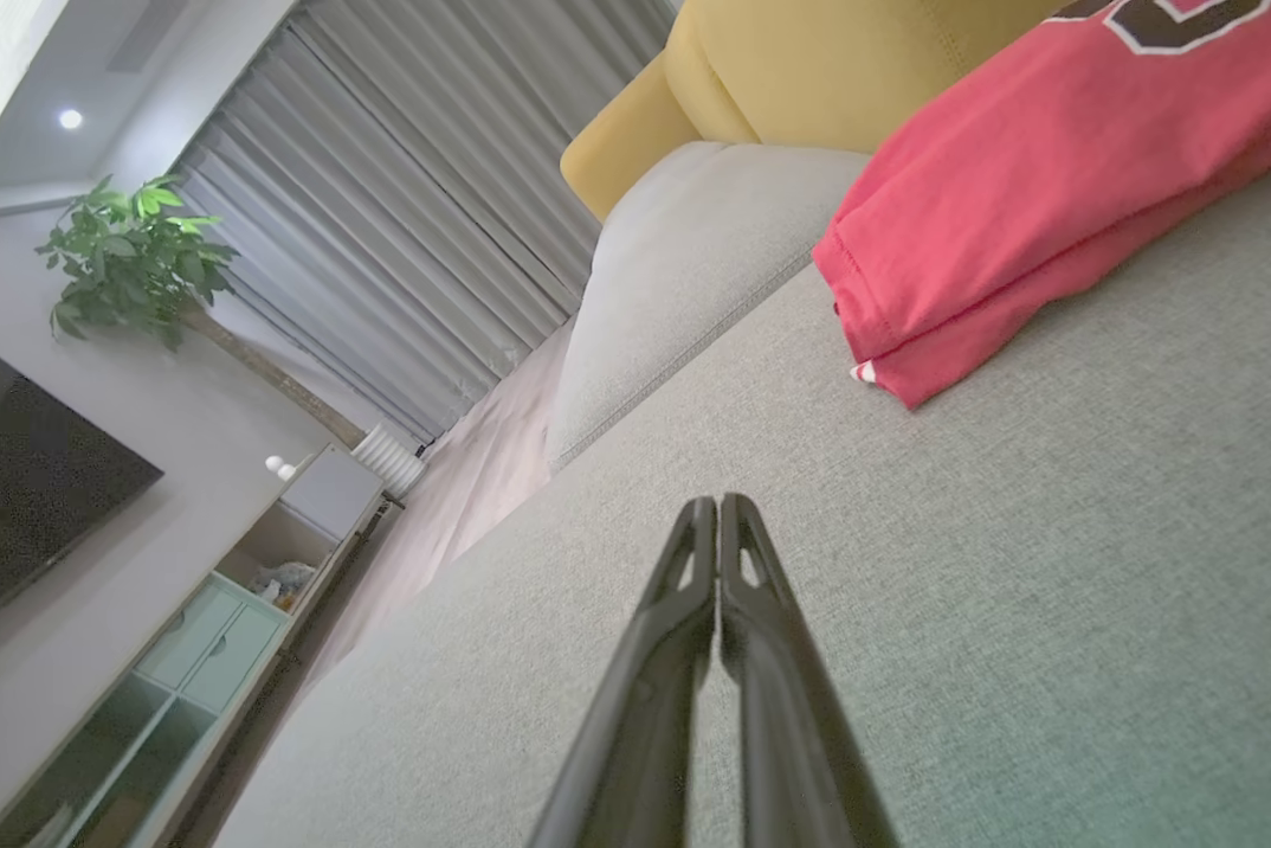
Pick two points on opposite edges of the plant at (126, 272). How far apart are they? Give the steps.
Actual size ≈ 69.4 cm
Opposite edges: (70, 334), (180, 214)
Size in pixels = √((180 - 70)² + (334 - 214)²) = 163 px
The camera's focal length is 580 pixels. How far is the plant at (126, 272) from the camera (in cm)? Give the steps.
Depth = focal length · actual size / size in pixels = 580 · 69.4 / 163 = 246.9 cm
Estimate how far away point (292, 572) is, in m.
2.373
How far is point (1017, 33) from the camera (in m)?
0.470
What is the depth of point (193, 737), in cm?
175.1
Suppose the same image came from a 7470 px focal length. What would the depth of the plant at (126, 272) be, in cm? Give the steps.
Depth = focal length · actual size / size in pixels = 7470 · 69.4 / 163 = 3180.5 cm
